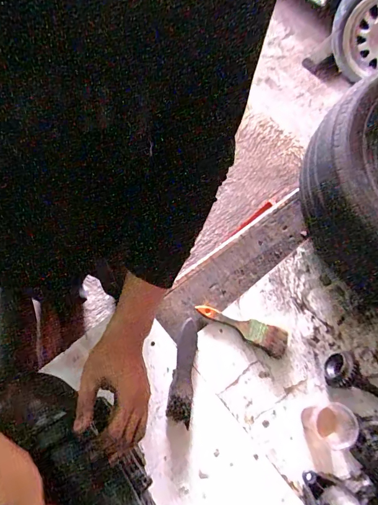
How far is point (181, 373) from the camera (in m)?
0.65
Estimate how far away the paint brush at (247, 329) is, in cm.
69.2
